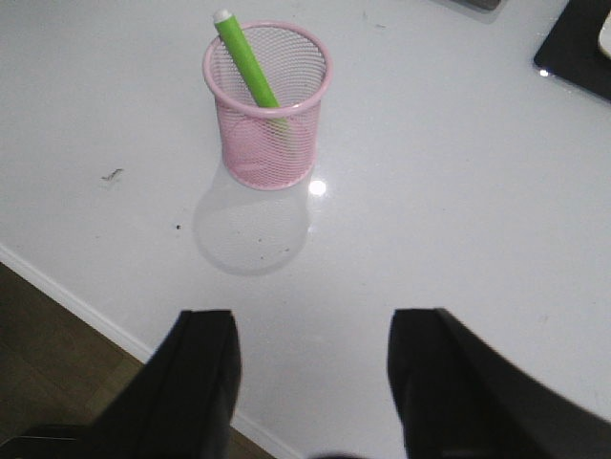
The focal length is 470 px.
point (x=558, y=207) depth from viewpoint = 40 centimeters.
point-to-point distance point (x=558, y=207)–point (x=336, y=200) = 19 centimeters.
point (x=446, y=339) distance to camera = 10 centimeters.
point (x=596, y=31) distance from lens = 51 centimeters.
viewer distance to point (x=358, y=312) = 35 centimeters.
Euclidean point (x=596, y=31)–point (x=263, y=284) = 46 centimeters.
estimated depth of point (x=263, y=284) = 35 centimeters.
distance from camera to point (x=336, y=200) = 39 centimeters.
